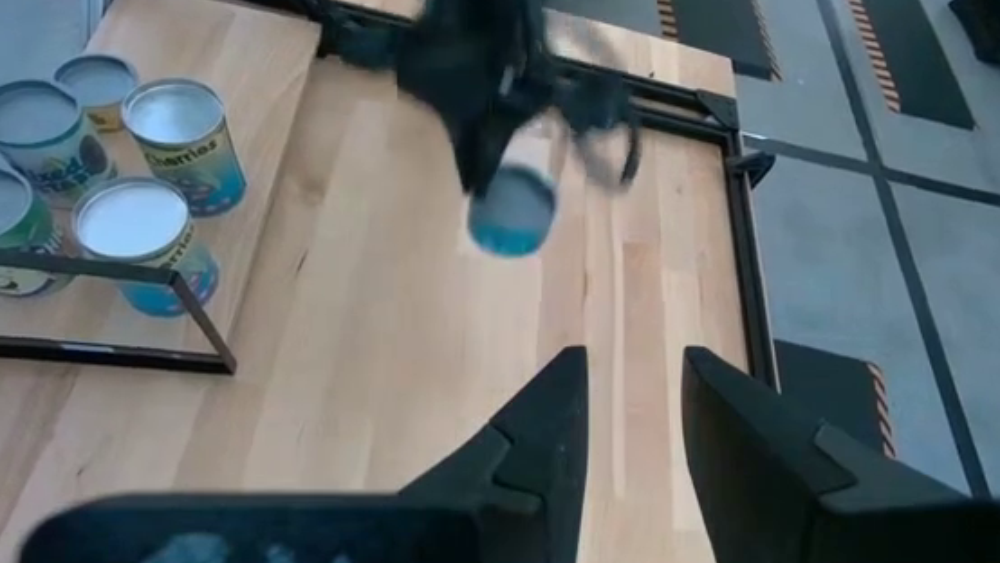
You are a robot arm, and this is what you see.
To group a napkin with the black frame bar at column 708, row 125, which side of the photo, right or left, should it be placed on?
Right.
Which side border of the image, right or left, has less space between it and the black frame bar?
Right.
